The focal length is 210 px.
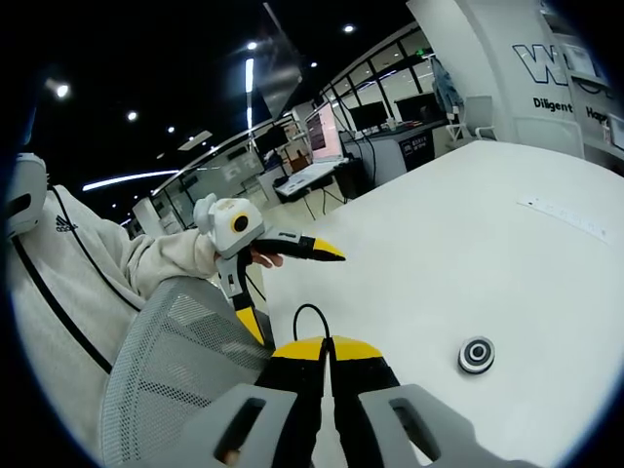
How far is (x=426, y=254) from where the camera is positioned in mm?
327

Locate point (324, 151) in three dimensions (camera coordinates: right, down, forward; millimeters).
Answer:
(10, -375, 826)

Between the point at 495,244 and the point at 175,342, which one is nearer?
the point at 175,342

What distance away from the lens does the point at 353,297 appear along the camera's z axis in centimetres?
32.1

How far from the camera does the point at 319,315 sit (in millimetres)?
289

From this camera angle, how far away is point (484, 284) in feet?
0.729

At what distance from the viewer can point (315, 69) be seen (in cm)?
330.4

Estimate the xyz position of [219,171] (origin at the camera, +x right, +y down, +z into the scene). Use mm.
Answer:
(-2710, -1822, 4816)

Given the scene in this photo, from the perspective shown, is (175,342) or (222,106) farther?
(222,106)

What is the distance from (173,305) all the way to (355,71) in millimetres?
5142

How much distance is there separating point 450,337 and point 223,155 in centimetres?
581.9

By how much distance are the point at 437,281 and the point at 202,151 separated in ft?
19.494

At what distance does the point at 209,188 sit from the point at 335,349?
5826mm

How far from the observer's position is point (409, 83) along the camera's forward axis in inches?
106.37

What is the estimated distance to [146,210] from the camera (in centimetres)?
396.5

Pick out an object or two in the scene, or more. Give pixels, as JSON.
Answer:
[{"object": "wall", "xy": [558, 101]}]

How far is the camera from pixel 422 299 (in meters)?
0.258
